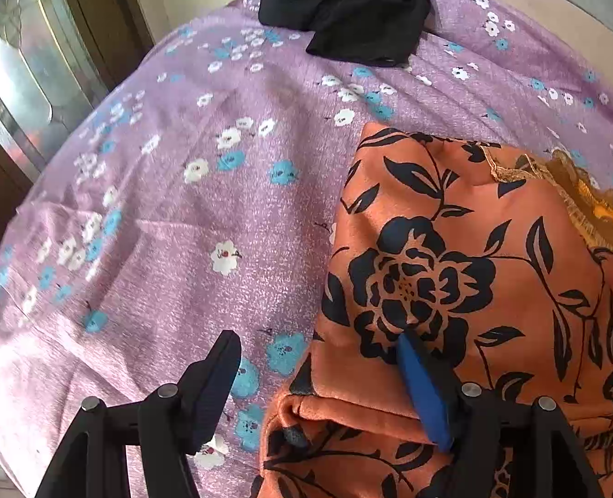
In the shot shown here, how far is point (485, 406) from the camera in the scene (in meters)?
0.059

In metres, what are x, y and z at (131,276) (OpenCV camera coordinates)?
(-0.115, 0.016, 0.158)

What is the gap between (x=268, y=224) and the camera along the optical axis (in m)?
0.166

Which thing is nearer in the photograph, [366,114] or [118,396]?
[118,396]

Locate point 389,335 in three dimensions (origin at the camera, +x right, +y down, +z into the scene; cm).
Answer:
(3.6, 3.8, 11.5)

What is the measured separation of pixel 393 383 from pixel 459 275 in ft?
0.198

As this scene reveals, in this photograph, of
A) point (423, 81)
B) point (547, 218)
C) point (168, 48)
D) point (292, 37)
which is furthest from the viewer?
point (168, 48)

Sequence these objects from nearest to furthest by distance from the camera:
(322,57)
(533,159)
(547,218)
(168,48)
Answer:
(547,218), (533,159), (322,57), (168,48)

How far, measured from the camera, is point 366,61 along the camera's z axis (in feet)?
0.901

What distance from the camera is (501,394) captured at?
0.090 metres

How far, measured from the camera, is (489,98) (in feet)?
0.771

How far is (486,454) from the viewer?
4.3 cm

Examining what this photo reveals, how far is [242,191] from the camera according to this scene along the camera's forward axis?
0.186m

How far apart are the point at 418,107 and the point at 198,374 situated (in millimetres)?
263

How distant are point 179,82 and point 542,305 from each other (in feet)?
1.424

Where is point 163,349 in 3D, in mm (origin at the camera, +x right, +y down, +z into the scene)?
(-78, 54, 132)

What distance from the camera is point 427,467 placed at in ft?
0.291

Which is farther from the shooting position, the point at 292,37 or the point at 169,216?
the point at 292,37

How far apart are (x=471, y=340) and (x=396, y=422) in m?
0.052

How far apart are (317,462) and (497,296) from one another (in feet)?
0.371

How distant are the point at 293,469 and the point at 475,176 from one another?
208mm

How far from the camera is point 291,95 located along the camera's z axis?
244 millimetres

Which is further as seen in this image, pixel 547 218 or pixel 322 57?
pixel 322 57
